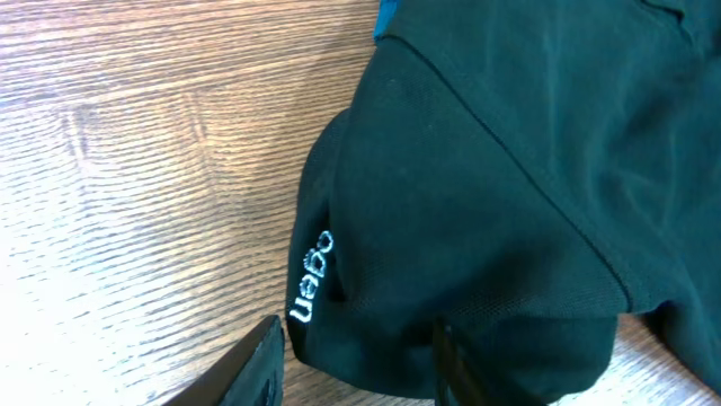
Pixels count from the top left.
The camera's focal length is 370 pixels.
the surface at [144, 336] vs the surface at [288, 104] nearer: surface at [144, 336]
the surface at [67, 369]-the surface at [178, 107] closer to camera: surface at [67, 369]
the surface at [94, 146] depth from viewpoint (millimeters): 117
